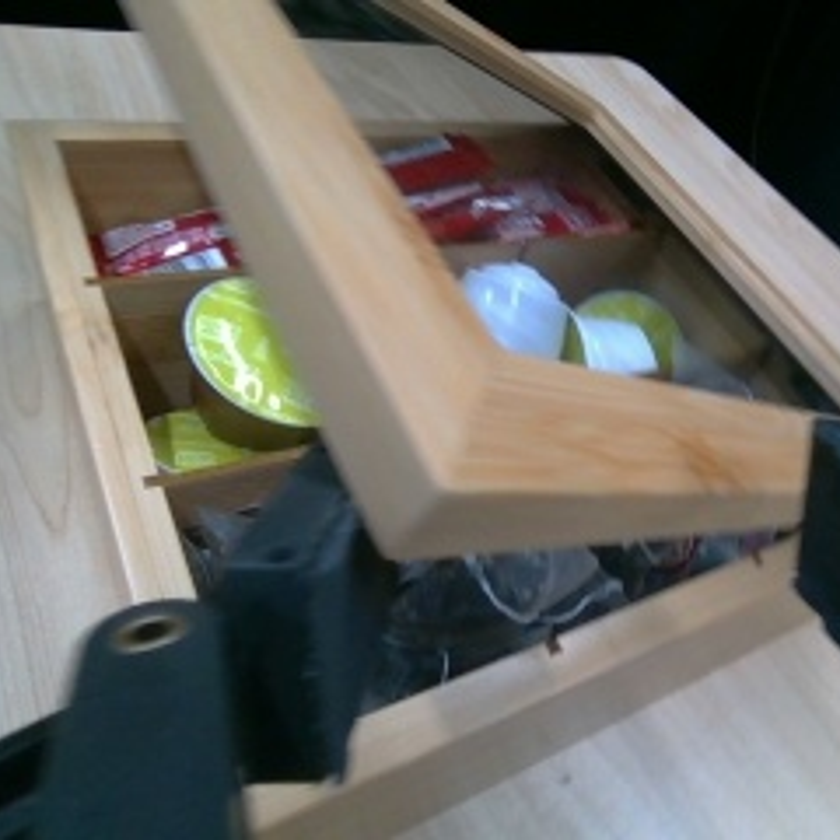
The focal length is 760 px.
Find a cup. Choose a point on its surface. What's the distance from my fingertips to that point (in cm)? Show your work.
Where the fingertips would meet: at (594, 478), depth ≈ 11.2 cm
Cup: at (512, 295), depth ≈ 25.2 cm
Ahead = object depth - fingertip depth = 25.2 - 11.2 = 14.0 cm
Right of the fingertips ≈ -1.6 cm
Down from the fingertips ≈ -5.0 cm
Straight-line distance = sqrt(ahead^2 + right^2 + down^2) = sqrt(14.0^2 + (-1.6)^2 + (-5.0)^2) = 15.0 cm
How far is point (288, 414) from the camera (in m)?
0.20
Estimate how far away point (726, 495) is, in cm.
13.8
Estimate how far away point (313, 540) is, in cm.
7.1
